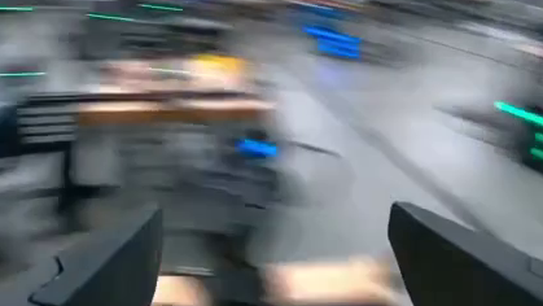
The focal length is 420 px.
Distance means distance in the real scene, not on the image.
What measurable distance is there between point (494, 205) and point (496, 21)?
6.072 feet

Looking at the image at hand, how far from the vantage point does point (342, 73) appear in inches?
175.70

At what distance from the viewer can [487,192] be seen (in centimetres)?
272.8

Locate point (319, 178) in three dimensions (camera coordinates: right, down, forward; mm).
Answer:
(299, 160, 2706)

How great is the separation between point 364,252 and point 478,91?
2065 millimetres

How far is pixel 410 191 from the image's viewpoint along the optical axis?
8.703 ft

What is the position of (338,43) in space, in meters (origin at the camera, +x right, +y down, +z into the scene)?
(0.694, -1.144, 4.430)

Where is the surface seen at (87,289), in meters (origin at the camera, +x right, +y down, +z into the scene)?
(-0.029, 0.021, 0.064)

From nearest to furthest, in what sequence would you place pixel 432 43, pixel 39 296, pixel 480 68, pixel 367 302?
pixel 39 296 → pixel 367 302 → pixel 480 68 → pixel 432 43

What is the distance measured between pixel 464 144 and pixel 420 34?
155.4 cm

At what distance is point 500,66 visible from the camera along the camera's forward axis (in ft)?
11.611

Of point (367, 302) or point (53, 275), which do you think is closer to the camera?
point (53, 275)

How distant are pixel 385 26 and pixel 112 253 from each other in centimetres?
468.6

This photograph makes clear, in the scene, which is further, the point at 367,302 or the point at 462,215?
the point at 462,215

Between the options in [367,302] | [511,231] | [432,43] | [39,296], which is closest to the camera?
[39,296]

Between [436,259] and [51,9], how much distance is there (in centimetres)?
321.2

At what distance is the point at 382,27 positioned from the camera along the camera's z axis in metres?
4.405

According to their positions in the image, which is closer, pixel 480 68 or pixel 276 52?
pixel 480 68

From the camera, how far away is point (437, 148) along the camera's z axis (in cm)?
324.1

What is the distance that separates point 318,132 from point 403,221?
10.583 feet

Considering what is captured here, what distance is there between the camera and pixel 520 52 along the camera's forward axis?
3.405m

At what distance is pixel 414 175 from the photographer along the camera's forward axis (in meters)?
2.810

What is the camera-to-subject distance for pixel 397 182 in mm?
2733
